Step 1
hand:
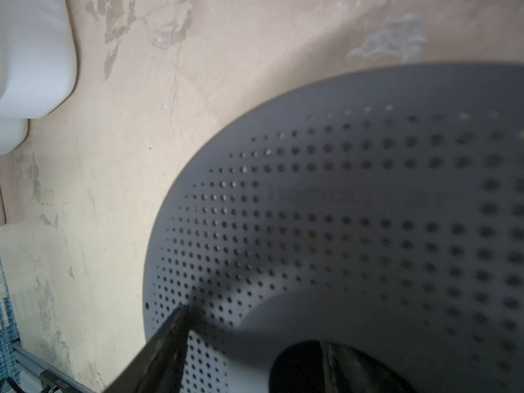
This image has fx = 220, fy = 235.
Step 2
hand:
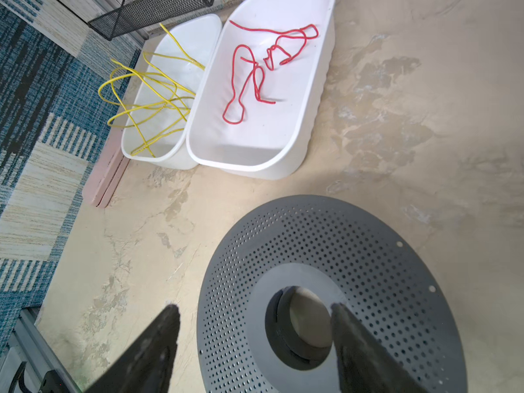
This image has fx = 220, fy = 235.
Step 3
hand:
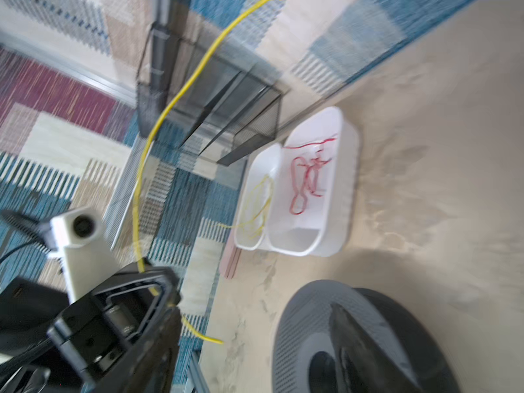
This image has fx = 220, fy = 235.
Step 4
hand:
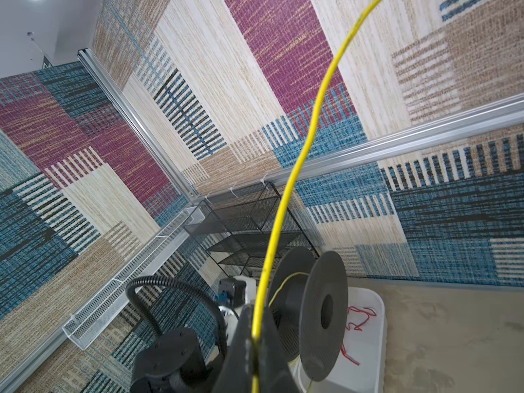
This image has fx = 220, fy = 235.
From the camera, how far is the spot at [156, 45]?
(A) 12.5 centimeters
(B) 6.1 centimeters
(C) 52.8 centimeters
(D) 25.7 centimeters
(C)
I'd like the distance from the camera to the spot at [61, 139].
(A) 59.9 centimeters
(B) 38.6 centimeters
(A)
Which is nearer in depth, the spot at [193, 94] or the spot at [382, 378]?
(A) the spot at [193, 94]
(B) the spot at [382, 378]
(B)
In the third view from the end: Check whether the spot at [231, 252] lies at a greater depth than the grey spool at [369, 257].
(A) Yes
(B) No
(A)
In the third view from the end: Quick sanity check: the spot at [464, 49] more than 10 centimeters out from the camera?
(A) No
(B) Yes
(B)
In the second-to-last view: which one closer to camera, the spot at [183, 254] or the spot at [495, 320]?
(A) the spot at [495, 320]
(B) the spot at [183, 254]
(A)
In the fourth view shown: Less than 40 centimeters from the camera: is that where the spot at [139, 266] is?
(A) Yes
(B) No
(B)
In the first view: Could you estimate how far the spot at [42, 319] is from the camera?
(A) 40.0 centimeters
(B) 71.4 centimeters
(A)
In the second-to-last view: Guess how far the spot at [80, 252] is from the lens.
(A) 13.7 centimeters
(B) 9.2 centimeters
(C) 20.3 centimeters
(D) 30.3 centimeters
(C)
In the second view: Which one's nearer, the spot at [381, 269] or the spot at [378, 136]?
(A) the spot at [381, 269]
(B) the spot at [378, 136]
(A)
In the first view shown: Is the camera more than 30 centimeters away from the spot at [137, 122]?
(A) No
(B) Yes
(A)
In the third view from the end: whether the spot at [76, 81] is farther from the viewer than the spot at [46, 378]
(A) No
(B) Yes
(B)
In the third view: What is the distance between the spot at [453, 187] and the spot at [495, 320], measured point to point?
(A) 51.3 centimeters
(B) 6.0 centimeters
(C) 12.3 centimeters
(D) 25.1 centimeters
(C)
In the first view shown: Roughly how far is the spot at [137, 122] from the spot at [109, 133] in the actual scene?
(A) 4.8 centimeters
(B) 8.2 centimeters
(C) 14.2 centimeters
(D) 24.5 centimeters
(A)
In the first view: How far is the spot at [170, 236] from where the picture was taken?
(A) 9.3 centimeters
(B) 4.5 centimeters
(A)
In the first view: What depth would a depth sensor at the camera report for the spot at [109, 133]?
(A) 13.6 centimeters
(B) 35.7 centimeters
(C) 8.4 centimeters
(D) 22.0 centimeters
(D)
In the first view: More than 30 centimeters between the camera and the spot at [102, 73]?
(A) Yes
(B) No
(B)
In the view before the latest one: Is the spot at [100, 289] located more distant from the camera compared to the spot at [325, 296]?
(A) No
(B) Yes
(A)
